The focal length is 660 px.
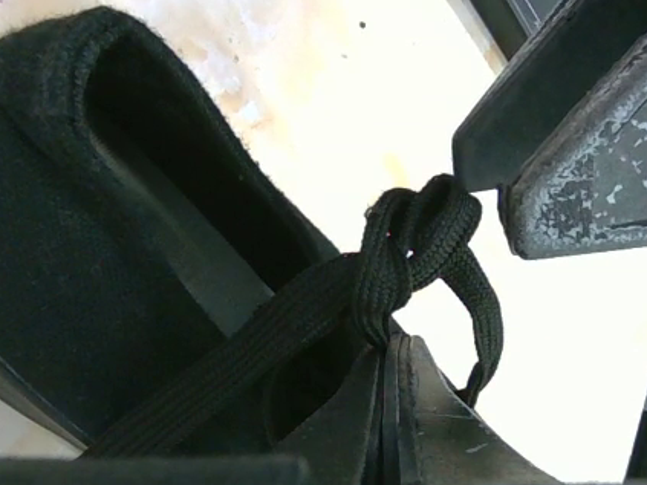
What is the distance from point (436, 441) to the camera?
0.290 ft

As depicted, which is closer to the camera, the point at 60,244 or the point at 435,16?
the point at 60,244

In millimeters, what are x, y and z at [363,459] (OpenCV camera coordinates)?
(5, 27, 81)

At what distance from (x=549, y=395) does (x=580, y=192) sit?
26.7 cm

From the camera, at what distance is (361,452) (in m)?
0.084

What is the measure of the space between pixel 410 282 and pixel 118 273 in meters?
0.052

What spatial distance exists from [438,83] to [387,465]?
0.720 feet

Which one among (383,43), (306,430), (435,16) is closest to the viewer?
(306,430)

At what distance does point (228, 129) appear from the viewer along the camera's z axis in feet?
0.393

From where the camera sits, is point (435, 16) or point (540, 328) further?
point (540, 328)

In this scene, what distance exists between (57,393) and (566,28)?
0.389 feet

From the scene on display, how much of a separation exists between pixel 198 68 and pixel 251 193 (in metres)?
0.080

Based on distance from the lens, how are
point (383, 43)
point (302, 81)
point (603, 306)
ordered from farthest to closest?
point (603, 306), point (383, 43), point (302, 81)

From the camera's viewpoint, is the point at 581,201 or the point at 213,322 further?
the point at 213,322

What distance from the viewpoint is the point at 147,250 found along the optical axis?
0.119 meters

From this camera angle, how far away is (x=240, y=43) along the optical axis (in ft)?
0.685

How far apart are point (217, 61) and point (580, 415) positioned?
281 millimetres

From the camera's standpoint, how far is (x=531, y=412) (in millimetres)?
320

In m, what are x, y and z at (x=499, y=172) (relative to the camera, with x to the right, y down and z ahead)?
(0.035, -0.014, 0.128)

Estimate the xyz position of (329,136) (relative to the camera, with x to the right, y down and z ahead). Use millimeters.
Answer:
(3, -37, 233)

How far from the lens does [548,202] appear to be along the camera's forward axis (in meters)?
0.097

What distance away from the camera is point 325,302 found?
12.6 centimetres

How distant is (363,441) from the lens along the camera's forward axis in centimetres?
8.9
